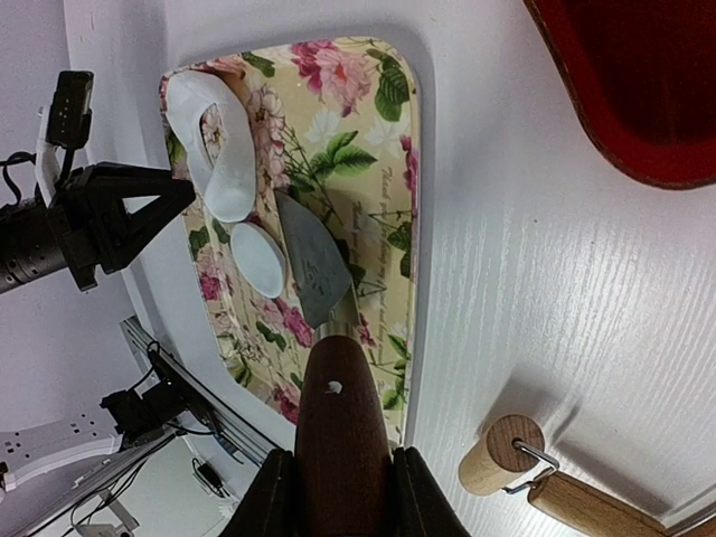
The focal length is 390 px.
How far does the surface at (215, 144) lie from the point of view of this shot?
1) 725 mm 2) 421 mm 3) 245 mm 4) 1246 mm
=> 3) 245 mm
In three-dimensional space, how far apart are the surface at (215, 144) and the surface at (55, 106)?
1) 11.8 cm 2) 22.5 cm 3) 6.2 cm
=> 1) 11.8 cm
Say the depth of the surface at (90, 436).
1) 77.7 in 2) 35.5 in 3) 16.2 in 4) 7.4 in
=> 3) 16.2 in
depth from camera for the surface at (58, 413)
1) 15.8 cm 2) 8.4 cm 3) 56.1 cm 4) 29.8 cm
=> 3) 56.1 cm
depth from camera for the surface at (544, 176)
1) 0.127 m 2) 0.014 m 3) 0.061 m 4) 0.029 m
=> 1) 0.127 m
